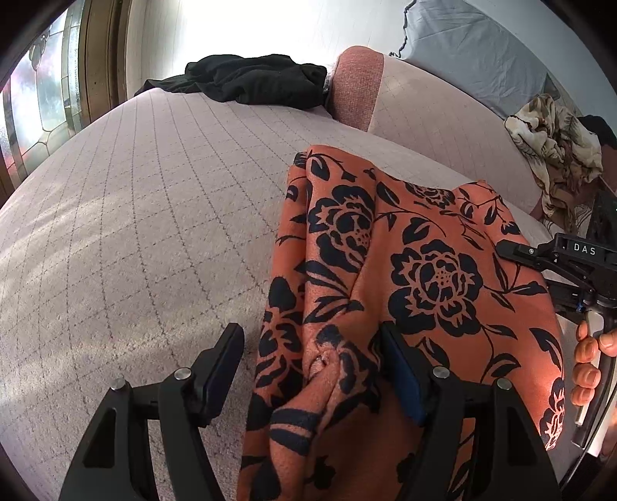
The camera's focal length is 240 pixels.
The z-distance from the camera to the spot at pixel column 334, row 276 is 11.5 centimetres.
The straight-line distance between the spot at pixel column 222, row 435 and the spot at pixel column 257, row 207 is 17.6 centimetres.
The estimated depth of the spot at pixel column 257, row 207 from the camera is 20.2 centimetres.
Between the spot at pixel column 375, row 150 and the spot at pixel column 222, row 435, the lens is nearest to the spot at pixel column 222, row 435.
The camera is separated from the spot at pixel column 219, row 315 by 13.5 centimetres.
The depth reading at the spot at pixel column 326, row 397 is 7.1 centimetres.
